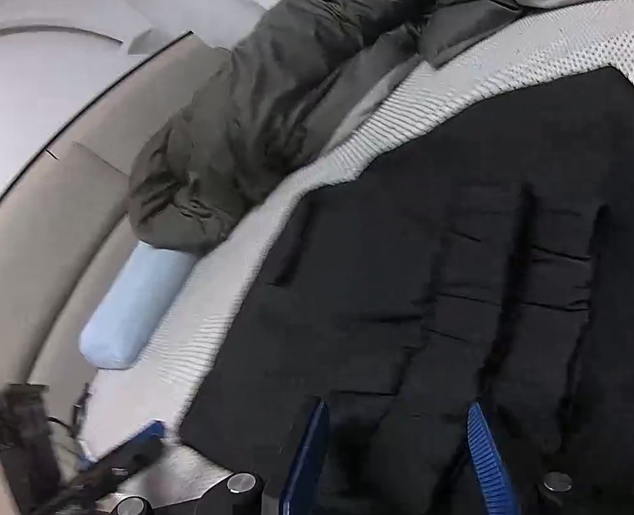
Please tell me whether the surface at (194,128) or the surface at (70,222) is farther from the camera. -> surface at (70,222)
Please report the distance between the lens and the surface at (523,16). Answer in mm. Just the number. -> 508
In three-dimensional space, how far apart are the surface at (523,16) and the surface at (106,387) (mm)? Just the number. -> 1266
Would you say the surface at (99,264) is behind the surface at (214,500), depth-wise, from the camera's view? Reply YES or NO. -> YES
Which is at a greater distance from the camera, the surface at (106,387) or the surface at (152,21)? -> surface at (152,21)
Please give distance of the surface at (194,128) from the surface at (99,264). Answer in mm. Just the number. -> 724
